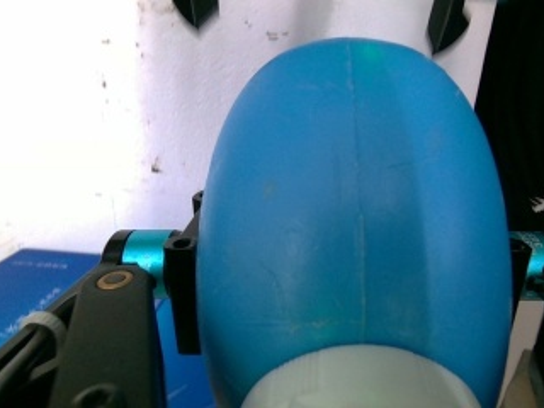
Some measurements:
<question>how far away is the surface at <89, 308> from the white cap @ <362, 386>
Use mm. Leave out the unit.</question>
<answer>49</answer>
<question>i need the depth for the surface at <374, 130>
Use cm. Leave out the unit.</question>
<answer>6.9</answer>
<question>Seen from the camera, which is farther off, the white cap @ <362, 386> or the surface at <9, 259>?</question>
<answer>surface at <9, 259></answer>
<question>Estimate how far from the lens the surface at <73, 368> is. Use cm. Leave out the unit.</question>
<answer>5.6</answer>
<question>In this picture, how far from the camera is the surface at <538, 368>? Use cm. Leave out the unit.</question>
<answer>7.2</answer>
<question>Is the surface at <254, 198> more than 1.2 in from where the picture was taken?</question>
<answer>yes</answer>
